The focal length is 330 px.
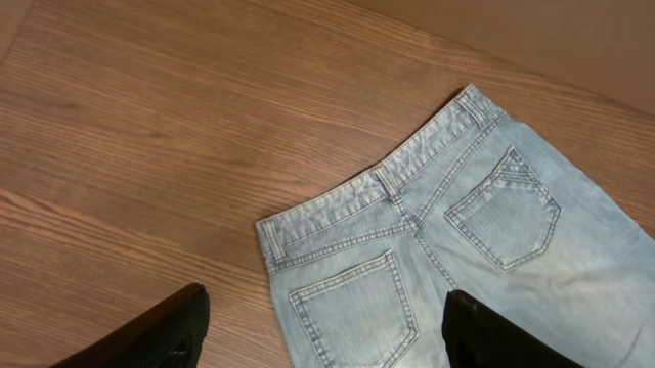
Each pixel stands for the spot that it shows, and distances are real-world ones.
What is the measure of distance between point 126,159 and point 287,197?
199 millimetres

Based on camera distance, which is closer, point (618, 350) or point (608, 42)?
point (608, 42)

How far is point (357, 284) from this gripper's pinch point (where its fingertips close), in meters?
0.33

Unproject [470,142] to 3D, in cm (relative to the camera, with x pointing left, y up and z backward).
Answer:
(-18.9, 5.7, -44.3)

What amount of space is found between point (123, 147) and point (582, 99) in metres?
0.62

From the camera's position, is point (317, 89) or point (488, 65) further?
point (488, 65)

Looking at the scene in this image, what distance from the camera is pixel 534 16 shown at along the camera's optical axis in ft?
1.19

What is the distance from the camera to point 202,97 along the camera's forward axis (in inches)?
16.44

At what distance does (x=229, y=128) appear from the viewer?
0.42 meters

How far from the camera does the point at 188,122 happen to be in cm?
41.2

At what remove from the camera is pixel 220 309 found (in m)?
0.39

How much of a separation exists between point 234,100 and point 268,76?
5.4 centimetres

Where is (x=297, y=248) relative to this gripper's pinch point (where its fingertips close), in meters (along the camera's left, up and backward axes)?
(0.038, -0.044, -0.310)

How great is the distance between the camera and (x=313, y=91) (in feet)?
1.42

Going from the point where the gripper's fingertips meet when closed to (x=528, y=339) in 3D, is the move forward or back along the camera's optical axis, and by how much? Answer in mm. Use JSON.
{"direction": "back", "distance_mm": 31}

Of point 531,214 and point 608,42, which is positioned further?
point 531,214

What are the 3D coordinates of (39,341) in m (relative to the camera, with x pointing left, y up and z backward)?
(0.321, -0.175, -0.366)

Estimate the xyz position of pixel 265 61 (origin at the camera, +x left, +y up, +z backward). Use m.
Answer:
(0.082, 0.160, -0.432)

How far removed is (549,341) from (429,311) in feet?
0.54

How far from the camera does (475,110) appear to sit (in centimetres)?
45.0

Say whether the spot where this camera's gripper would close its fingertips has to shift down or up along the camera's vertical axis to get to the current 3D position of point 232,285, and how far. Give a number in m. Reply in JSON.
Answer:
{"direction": "down", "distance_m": 0.086}

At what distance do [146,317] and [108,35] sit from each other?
0.47 m

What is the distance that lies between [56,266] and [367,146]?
39.3cm

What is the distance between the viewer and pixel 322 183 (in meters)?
0.42

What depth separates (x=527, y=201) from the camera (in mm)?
441
